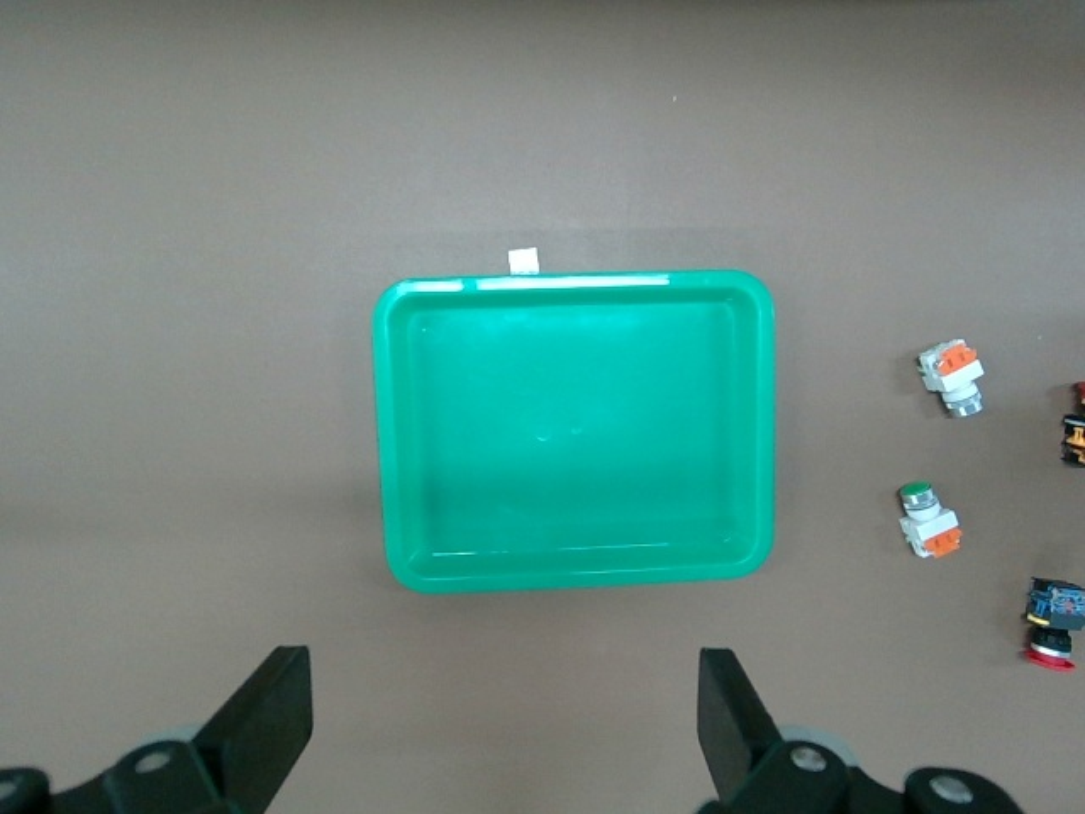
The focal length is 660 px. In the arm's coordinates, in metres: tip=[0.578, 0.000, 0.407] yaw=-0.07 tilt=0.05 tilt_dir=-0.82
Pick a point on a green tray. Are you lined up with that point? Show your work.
Green tray: at (573, 423)
Going straight down, the gripper lands at: (518, 427)
Error right in the image ≈ 0.049 m
Error up in the image ≈ 0.002 m
Image right, in the arm's axes = (cos(yaw), sin(yaw)) = (cos(-0.07), sin(-0.07)) = (0.998, -0.070)
Image up, in the arm's axes = (-sin(yaw), cos(yaw)) = (0.070, 0.998)
Move = error right · image right + error up · image up = 0.049 · (0.998, -0.070) + 0.002 · (0.070, 0.998) = (0.049, -0.001) m
Goal = tip + move = (0.578, 0.000) + (0.049, -0.001) = (0.627, -0.001) m
Distance to move = √(0.049² + (-0.001)²) = 0.049 m
Lined up (within 0.02 m)? 0.049 ≥ 0.02, so no
